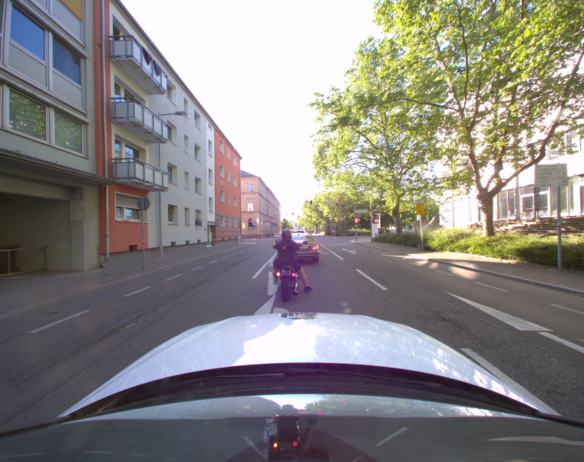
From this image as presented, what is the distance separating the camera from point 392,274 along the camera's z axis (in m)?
7.58

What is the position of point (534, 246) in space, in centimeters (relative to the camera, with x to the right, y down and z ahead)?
(924, 64, 847)

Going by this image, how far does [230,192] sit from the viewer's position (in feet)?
88.8

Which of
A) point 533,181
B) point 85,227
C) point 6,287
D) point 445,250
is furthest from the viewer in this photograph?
point 445,250

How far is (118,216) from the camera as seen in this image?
10.8 m

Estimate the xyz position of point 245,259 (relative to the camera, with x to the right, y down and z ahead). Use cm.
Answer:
(-294, 171, 1279)

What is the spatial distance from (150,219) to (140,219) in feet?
1.59

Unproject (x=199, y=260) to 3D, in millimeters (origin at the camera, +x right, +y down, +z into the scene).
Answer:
(-5647, 1783, 12729)

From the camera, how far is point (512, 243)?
9.54 metres

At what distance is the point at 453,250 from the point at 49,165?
59.4 ft

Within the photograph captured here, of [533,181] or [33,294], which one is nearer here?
[33,294]

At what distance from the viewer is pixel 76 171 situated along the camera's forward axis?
7652 mm

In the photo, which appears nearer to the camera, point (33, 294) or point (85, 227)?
point (33, 294)

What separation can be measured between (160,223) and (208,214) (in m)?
7.58

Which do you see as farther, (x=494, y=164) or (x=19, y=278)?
(x=494, y=164)

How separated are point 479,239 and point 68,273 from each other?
717 inches

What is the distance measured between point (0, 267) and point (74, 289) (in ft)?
17.2

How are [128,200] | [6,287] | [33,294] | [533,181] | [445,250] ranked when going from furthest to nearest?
[445,250], [128,200], [533,181], [6,287], [33,294]

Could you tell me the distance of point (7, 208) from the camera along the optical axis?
9.10m

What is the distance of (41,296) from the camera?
5729 mm

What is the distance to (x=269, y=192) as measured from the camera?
6493 centimetres

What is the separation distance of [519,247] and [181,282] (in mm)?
12883

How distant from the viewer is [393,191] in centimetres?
2025
